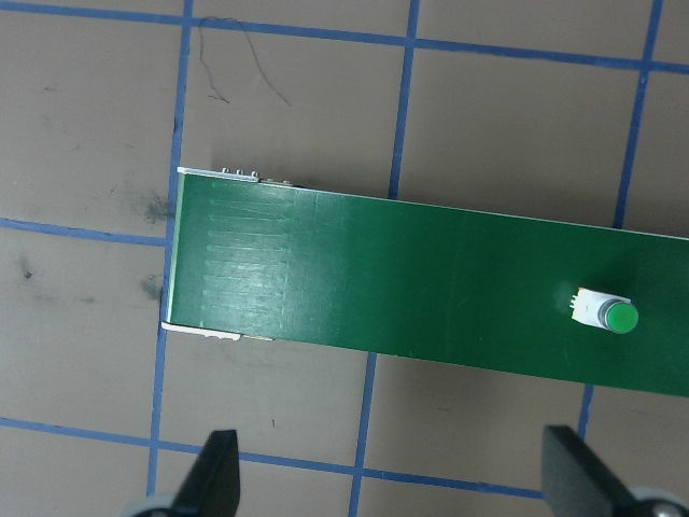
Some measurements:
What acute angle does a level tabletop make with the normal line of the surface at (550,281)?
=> 89 degrees
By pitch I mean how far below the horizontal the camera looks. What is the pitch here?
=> 83 degrees
